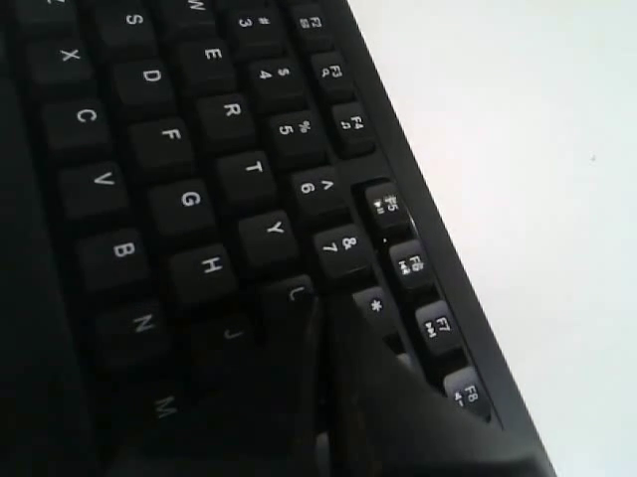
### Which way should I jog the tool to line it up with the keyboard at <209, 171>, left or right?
left

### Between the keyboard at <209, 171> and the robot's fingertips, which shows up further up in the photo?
the keyboard at <209, 171>

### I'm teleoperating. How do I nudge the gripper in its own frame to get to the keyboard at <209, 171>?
left by 0.031 m, up by 0.038 m, forward by 0.032 m

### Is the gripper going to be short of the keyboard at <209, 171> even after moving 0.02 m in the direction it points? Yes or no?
yes

